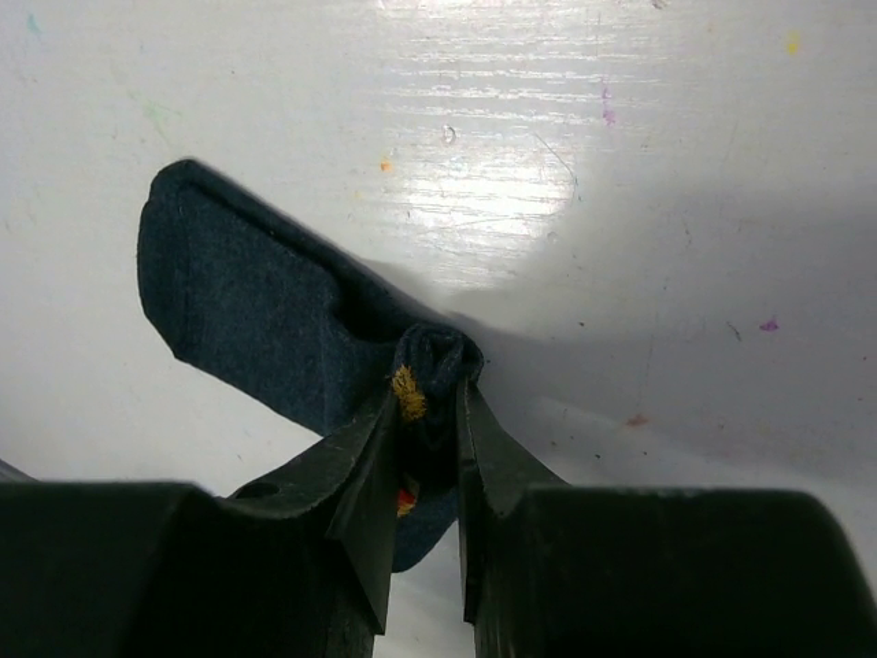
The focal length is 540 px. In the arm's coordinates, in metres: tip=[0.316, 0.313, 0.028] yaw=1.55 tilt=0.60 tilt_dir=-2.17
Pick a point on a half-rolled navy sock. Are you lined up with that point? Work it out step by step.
Half-rolled navy sock: at (254, 302)
Going straight down, the gripper lands at: (457, 363)
Offset right in the image ≈ -0.075 m
Offset up in the image ≈ 0.003 m
Image right, in the arm's axes = (cos(yaw), sin(yaw)) = (cos(1.55), sin(1.55)) = (0.021, 1.000)
Image up, in the arm's axes = (-sin(yaw), cos(yaw)) = (-1.000, 0.021)
Move = offset right · image right + offset up · image up = -0.075 · (0.021, 1.000) + 0.003 · (-1.000, 0.021) = (-0.005, -0.075) m
Target = tip + move = (0.316, 0.313) + (-0.005, -0.075) = (0.311, 0.238) m
Length of the move = √((-0.005)² + (-0.075)²) = 0.075 m
Lined up (within 0.02 m)? 0.075 ≥ 0.02, so no
